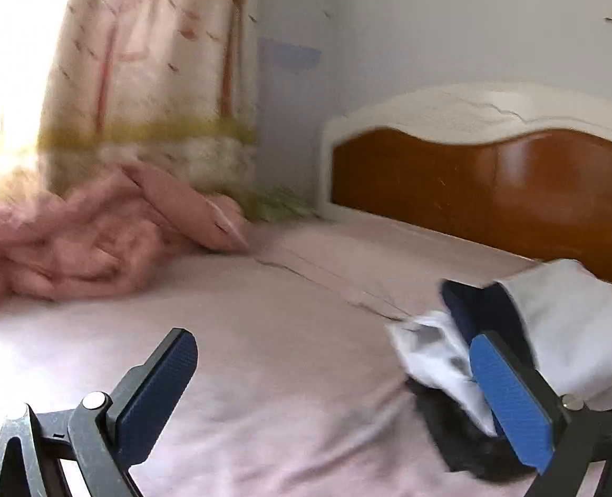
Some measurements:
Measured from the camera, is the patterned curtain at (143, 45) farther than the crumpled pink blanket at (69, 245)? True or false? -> True
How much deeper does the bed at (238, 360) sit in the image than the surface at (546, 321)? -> 193mm
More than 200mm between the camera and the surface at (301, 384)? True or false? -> True
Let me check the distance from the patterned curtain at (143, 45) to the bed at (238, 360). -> 1144mm
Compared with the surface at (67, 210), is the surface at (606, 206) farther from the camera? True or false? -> False
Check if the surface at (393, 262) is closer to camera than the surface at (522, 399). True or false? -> False
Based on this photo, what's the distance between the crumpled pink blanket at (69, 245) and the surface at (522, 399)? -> 804mm
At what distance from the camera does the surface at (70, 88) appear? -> 860mm
